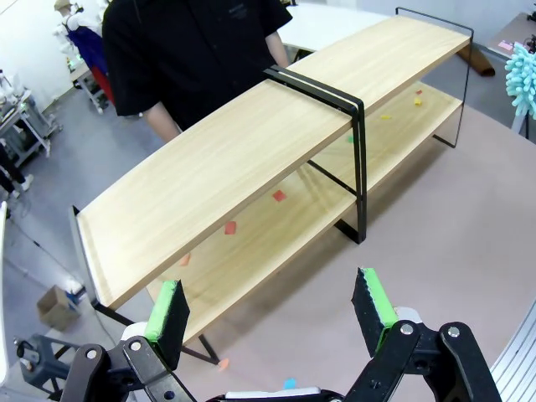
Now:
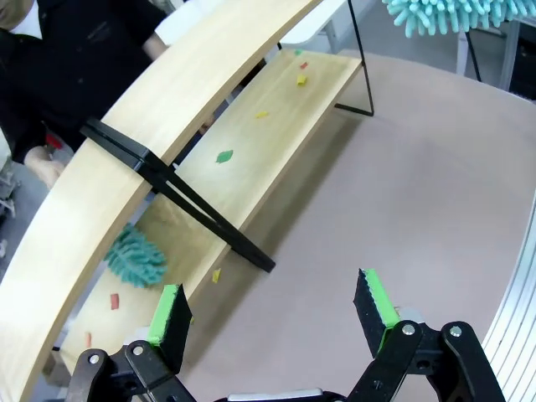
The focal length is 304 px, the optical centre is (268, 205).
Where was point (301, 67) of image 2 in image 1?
[417, 92]
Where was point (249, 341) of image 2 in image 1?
[331, 298]
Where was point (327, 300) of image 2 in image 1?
[403, 276]
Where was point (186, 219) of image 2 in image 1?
[316, 177]
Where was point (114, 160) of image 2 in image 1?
[310, 102]
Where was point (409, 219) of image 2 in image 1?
[473, 230]
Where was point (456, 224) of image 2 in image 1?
[505, 242]
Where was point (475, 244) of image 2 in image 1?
[516, 260]
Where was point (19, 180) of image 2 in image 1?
[61, 124]
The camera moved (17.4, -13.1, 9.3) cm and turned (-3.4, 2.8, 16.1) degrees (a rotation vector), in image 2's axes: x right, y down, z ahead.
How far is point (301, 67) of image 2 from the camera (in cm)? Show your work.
Same point in image 1: (417, 92)
Lens distortion: too large to triangulate
Estimated depth: about 56.2 cm
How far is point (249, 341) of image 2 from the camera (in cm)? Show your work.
Same point in image 1: (331, 298)
Lens distortion: too large to triangulate
Estimated depth: about 51.2 cm
